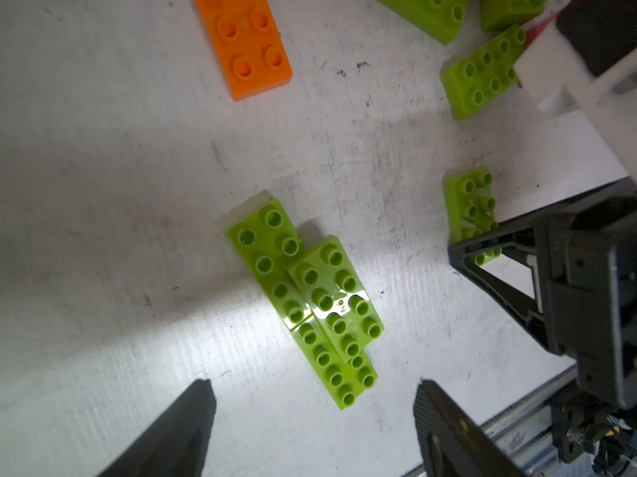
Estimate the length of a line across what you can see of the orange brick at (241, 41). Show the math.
Actual span ≈ 3.1 cm
Edges: (214, 51), (277, 28)
Span in the image = sqrt((277 - 214)^2 + (51 - 28)^2) = 67 px
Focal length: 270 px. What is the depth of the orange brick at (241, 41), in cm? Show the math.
Distance from the camera = focal length * actual span / span in the image = 270 * 3.1 / 67 = 12.5 cm
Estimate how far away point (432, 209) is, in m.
0.183
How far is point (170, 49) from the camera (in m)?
0.125
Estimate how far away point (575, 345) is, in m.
0.117
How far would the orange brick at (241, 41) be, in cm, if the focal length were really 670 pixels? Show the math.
Distance from the camera = focal length * actual span / span in the image = 670 * 3.1 / 67 = 31.0 cm
